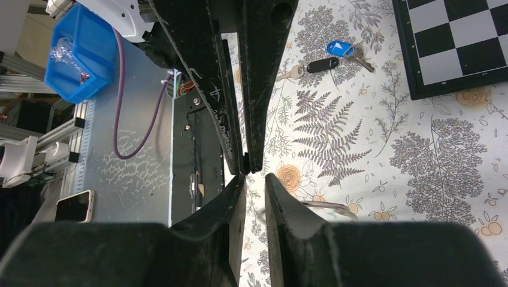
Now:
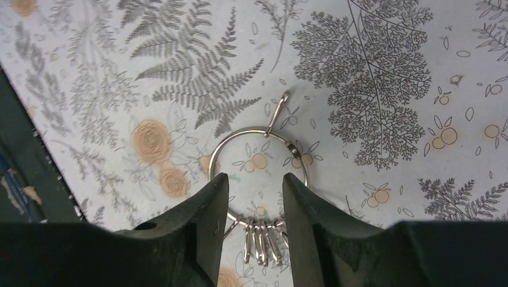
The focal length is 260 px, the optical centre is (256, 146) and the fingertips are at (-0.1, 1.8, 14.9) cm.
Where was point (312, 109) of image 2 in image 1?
[396, 185]
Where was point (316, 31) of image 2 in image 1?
[408, 142]
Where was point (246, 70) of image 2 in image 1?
[359, 153]
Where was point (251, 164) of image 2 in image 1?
[347, 208]
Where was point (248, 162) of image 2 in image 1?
[345, 207]
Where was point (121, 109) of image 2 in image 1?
[276, 155]
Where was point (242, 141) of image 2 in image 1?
[345, 193]
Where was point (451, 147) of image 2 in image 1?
[496, 237]
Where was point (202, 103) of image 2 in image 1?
[326, 164]
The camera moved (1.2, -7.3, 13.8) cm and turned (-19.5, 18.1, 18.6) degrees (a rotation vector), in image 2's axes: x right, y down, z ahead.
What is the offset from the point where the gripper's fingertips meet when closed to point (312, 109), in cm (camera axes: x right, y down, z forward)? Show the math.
Same point in image 1: (396, 185)
Lens distortion: small
With the camera's turn undone = (396, 185) rotated by (19.5, -18.1, -18.6) degrees = (297, 66)
Parallax in y = 66 − 109 = -43 px
Pixels from centre = 66 − 146 = -80 px
Depth = (focal length × move down − pixels from centre × move ahead) ÷ parallax = (260 × (-7.3) − (-80) × 13.8) ÷ (-43) = (-1898 − (-1104)) ÷ (-43) = -794 ÷ (-43) = 18.5 cm
Right of the camera = (x − centre x) × depth ÷ focal length = (312 − 256) × 18.5 ÷ 260 = 4.0 cm
Down from the camera = (y − centre y) × depth ÷ focal length = (109 − 146) × 18.5 ÷ 260 = -2.6 cm
From the fingertips = (right, down, depth) − fingertips = (4.0, -2.6, 18.5) − (-0.1, 1.8, 14.9) = (4.1, -4.4, 3.6) cm
Between the fingers? no
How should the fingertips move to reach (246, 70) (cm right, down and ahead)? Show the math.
Same point in image 1: (359, 153)
Lens distortion: small
With the camera's turn undone = (359, 153) rotated by (19.5, -18.1, -18.6) degrees = (259, 45)
Parallax in y = 45 − 70 = -25 px
Pixels from centre = 45 − 146 = -101 px
Depth = (focal length × move down − pixels from centre × move ahead) ÷ parallax = (260 × (-7.3) − (-101) × 13.8) ÷ (-25) = (-1898 − (-1393.8)) ÷ (-25) = -504.2 ÷ (-25) = 20.2 cm
Right of the camera = (x − centre x) × depth ÷ focal length = (246 − 256) × 20.2 ÷ 260 = -0.8 cm
Down from the camera = (y − centre y) × depth ÷ focal length = (70 − 146) × 20.2 ÷ 260 = -5.9 cm
From the fingertips = (right, down, depth) − fingertips = (-0.8, -5.9, 20.2) − (-0.1, 1.8, 14.9) = (-0.7, -7.7, 5.3) cm
Between the fingers? no
